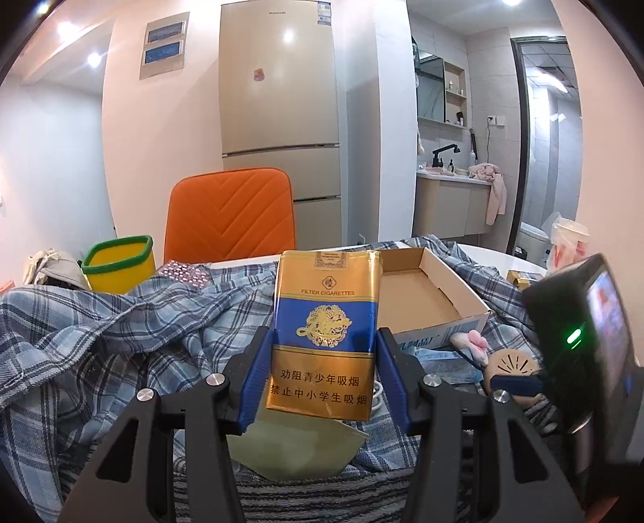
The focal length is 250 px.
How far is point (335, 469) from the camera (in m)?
0.122
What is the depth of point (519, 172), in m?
1.331
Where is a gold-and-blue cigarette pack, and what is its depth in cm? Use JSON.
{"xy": [327, 293], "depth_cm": 12.0}
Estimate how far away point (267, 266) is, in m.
0.447
